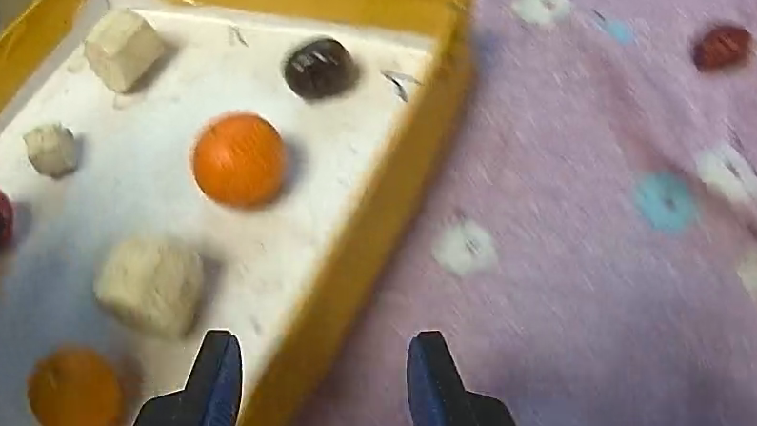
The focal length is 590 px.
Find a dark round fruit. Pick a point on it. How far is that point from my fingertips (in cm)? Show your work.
Where the fingertips would meet: at (322, 356), depth ≈ 12.9 cm
Dark round fruit: at (319, 69), depth ≈ 23.0 cm
Ahead = object depth - fingertip depth = 23.0 - 12.9 = 10.1 cm
Right of the fingertips ≈ 0.0 cm
Down from the fingertips ≈ -8.7 cm
Straight-line distance = √(ahead² + right² + down²) = √(10.1² + 0.0² + (-8.7)²) = 13.3 cm
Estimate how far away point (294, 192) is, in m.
0.22
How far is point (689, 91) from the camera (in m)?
0.19
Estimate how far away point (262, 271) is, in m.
0.20
